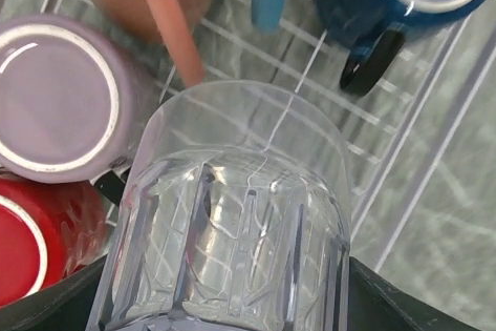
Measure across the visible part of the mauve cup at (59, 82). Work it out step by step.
Physical span ≈ 8.1 cm
Edges: (22, 176), (83, 25)
Span in pixels = √((83 − 22)² + (176 − 25)²) = 163 px
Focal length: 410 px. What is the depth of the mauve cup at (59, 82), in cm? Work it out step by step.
Distance = focal length × physical span / span in pixels = 410 × 8.1 / 163 = 20.4 cm
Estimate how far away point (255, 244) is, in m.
0.095
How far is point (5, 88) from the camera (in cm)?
19.8
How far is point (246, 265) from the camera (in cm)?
9.3
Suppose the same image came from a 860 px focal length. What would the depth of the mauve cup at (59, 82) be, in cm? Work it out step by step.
Distance = focal length × physical span / span in pixels = 860 × 8.1 / 163 = 42.7 cm
